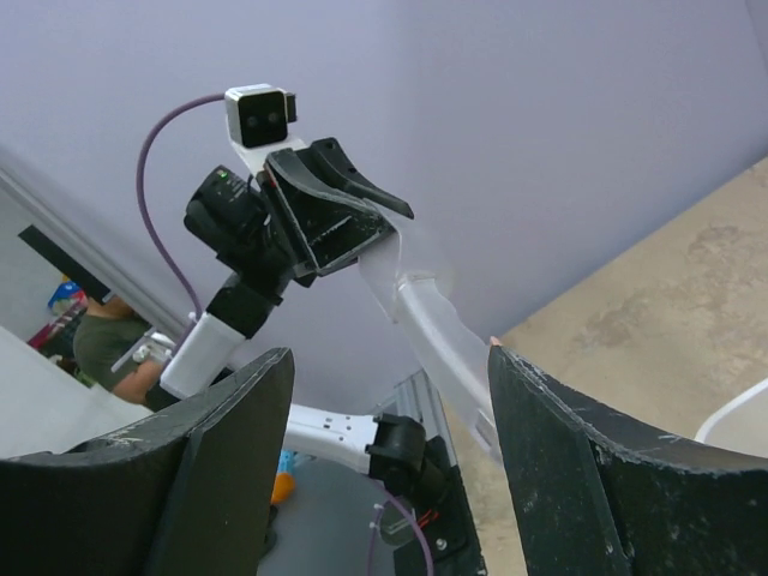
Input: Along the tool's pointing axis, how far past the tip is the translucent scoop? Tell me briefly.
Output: 8.8 centimetres ahead.
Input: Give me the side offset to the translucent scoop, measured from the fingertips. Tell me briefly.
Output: 0.8 centimetres right.
